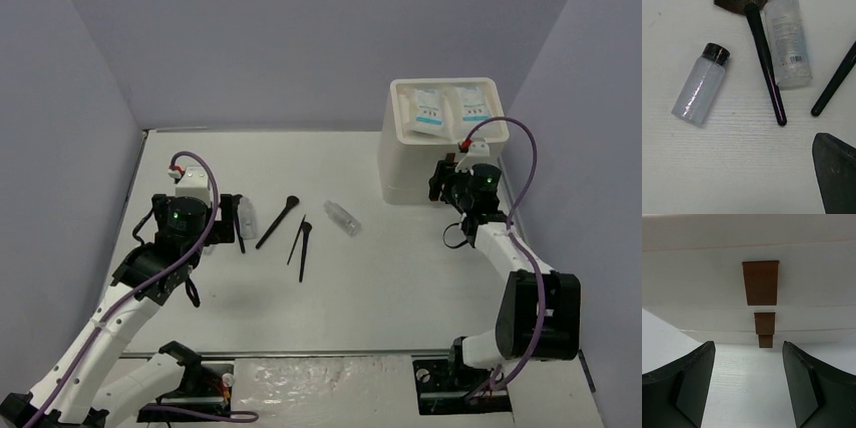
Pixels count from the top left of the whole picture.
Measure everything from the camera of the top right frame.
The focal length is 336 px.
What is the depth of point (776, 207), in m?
0.354
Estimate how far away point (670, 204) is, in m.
0.365
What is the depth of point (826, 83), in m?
0.378
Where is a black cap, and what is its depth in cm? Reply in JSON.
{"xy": [715, 53], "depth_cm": 36.7}
